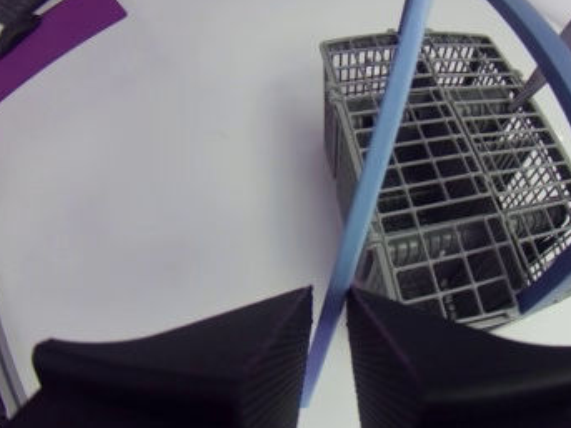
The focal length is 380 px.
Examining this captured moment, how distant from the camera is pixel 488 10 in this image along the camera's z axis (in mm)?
471

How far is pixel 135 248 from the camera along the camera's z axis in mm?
331

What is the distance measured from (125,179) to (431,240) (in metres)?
0.308

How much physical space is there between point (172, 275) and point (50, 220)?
0.168m

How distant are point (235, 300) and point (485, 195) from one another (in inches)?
8.06

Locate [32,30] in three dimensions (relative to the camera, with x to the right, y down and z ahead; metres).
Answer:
(-0.516, -0.345, 0.561)

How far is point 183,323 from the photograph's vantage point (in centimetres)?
29.5

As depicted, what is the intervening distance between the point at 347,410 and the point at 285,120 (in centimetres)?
28.1

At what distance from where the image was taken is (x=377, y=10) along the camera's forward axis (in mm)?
475

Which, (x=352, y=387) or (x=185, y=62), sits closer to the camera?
(x=352, y=387)

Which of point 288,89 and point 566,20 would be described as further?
point 566,20

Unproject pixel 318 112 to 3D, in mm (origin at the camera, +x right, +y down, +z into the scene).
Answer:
(34, -107, 387)

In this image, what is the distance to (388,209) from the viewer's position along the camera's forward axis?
20.0 centimetres

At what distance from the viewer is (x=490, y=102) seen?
0.226 meters

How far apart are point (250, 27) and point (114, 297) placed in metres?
0.380

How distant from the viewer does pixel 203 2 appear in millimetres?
521

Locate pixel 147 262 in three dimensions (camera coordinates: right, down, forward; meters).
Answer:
(-0.125, 0.044, 0.324)

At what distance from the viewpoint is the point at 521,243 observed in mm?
177

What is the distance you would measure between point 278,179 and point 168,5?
0.397 metres

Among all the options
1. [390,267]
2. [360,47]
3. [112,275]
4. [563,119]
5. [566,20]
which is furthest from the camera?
[566,20]

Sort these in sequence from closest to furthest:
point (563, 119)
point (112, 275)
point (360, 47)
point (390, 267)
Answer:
point (390, 267) < point (360, 47) < point (112, 275) < point (563, 119)

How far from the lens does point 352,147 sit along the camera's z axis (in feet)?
0.709

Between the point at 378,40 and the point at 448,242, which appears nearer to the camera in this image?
the point at 448,242
